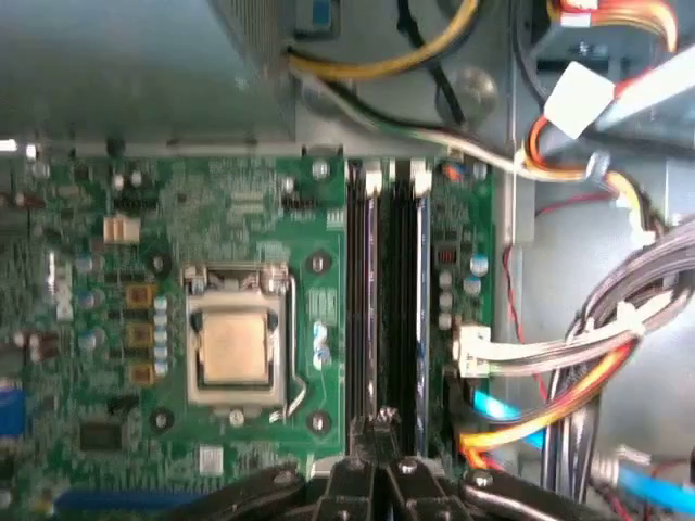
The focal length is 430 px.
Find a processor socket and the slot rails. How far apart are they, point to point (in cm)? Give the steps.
Processor socket: pixel (235, 347), depth ~ 19.8 cm
Slot rails: pixel (390, 294), depth ~ 19.5 cm
Gap in the image plane ~ 7.5 cm
Depth gap = 19.8 - 19.5 = 0.3 cm
Distance = sqrt(gap in the image plane**2 + depth gap**2) = sqrt(7.5**2 + 0.3**2) = 7.5 cm
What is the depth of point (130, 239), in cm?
19.8
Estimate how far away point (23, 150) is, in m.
0.204
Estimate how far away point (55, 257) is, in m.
0.204
